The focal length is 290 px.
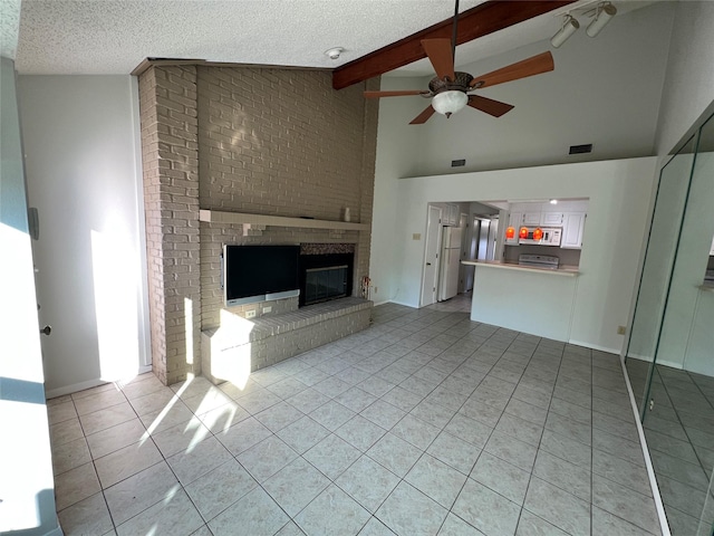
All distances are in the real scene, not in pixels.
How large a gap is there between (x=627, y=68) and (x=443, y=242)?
3.71 metres

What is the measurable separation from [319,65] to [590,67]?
4.16 metres

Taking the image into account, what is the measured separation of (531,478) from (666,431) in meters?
0.94

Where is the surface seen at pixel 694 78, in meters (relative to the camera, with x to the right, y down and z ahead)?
(2.57, -1.44, 2.22)

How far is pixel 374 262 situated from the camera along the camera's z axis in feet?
18.5

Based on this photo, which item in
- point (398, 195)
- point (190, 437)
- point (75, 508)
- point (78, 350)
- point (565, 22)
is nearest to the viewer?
point (75, 508)

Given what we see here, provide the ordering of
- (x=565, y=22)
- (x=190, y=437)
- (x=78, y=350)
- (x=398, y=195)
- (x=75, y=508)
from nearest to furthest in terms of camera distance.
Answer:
(x=75, y=508) → (x=190, y=437) → (x=78, y=350) → (x=565, y=22) → (x=398, y=195)

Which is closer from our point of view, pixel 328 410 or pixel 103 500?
pixel 103 500

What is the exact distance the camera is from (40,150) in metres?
2.23

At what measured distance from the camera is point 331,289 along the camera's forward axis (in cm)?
452

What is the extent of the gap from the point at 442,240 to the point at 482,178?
5.36 ft

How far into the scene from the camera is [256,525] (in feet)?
4.88

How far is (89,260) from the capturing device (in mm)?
2529

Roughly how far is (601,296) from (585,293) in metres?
0.19

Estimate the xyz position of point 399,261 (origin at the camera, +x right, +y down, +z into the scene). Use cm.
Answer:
(90, -13, 611)

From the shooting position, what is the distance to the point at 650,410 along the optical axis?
2.22 metres

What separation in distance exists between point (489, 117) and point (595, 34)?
5.87 feet

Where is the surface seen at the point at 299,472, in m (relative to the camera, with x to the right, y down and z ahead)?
(-0.36, 1.27, 1.81)

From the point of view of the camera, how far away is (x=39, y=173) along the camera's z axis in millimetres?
2248

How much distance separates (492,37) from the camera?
4.47 metres

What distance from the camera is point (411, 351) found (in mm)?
3725

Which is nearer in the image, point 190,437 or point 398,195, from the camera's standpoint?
point 190,437

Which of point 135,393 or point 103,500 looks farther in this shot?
point 135,393
